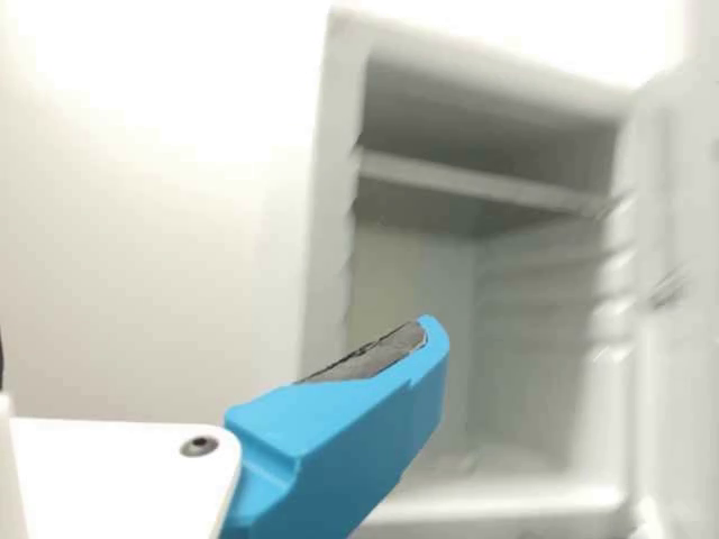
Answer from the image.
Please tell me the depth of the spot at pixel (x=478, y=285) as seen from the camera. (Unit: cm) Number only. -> 62
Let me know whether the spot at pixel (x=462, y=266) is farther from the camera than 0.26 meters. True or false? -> true
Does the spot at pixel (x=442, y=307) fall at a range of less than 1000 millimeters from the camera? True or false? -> true
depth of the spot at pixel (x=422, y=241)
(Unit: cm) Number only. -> 61
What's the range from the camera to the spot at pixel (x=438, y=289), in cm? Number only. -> 61
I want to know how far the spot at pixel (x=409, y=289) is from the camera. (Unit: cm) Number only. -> 60
